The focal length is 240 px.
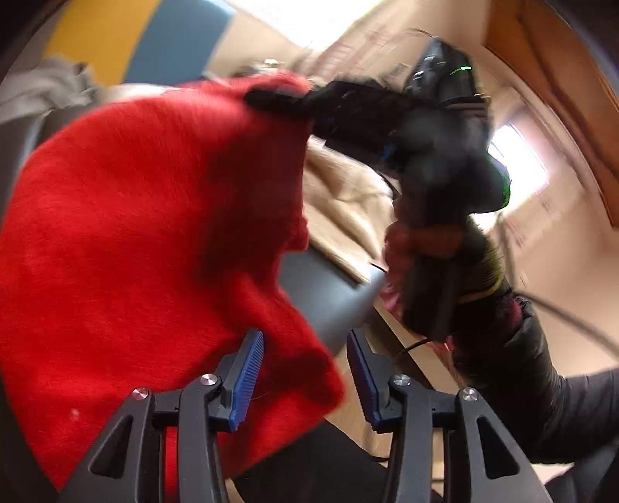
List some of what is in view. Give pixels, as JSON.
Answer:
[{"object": "dark sleeve", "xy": [542, 387]}, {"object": "bright red fleece garment", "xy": [147, 240]}]

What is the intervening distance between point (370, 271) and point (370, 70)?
2.156 metres

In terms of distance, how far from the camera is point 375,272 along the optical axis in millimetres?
419

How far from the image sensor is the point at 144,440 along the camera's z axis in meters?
0.044

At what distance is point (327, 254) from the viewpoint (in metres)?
0.361

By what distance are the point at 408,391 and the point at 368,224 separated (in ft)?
1.249

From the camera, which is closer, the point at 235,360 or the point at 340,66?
the point at 235,360

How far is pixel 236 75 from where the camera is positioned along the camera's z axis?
104.0 cm

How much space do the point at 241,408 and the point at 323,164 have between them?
14.01 inches

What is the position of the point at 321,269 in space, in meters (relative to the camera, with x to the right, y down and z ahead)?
(0.025, 0.000, 0.335)

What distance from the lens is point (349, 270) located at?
0.370m

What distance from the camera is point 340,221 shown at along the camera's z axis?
391mm

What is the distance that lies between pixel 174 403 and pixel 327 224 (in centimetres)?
34.7

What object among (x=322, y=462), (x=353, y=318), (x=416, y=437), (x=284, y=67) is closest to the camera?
(x=416, y=437)

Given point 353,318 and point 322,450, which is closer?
point 322,450

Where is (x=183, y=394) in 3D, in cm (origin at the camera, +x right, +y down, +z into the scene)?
(-4.0, 4.2, 6.4)

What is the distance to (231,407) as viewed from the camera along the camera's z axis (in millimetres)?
66

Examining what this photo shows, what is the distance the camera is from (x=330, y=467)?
185 mm
